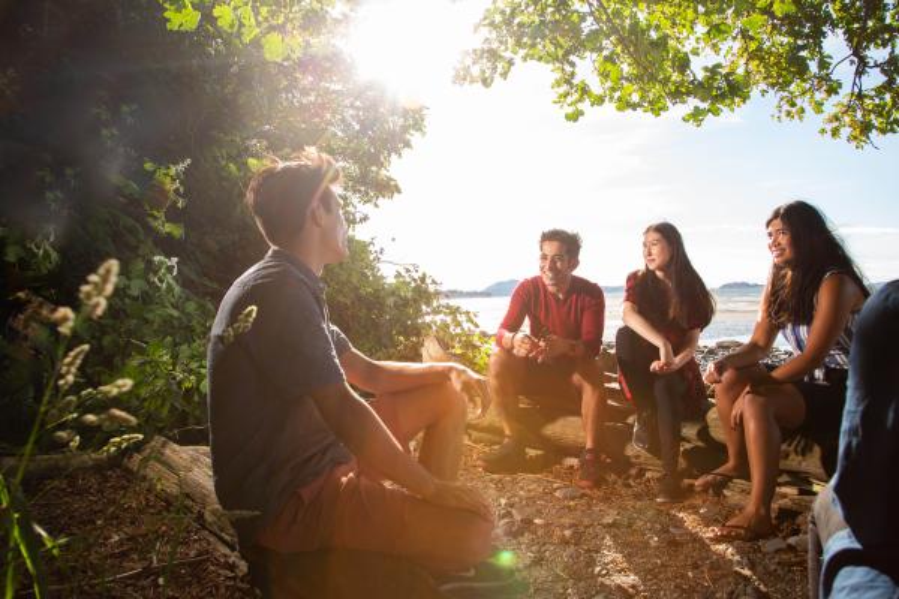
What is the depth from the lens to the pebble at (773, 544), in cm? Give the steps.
Edges: (761, 548), (786, 540)
Physical size across the view ≈ 15.6 cm
Size in the image = √((786 - 761)² + (548 - 540)²) = 26 px
Focal length ≈ 560 px
Distance = focal length · physical size / size in the image = 560 · 15.6 / 26 = 336.0 cm
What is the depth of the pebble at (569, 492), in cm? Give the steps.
Edges: (553, 492), (583, 494)
Physical size across the view ≈ 23.4 cm
Size in the image = √((583 - 553)² + (494 - 492)²) = 30 px
Distance = focal length · physical size / size in the image = 560 · 23.4 / 30 = 436.8 cm
